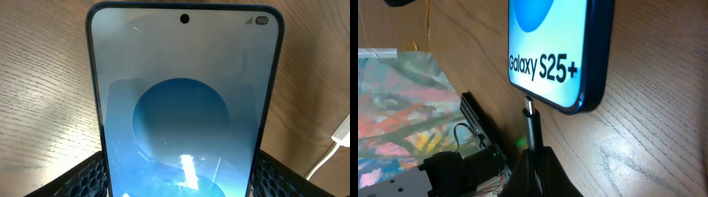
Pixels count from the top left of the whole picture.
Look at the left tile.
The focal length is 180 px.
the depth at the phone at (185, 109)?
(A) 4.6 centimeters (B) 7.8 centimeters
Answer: B
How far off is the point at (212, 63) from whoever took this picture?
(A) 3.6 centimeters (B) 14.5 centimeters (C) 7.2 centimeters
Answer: C
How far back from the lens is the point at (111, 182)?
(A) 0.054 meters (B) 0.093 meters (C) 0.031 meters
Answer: B
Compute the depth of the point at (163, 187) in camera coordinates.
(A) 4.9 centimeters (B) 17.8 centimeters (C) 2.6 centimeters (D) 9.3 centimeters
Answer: D
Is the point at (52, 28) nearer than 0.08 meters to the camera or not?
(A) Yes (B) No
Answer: B
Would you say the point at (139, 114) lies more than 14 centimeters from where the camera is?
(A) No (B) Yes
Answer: A
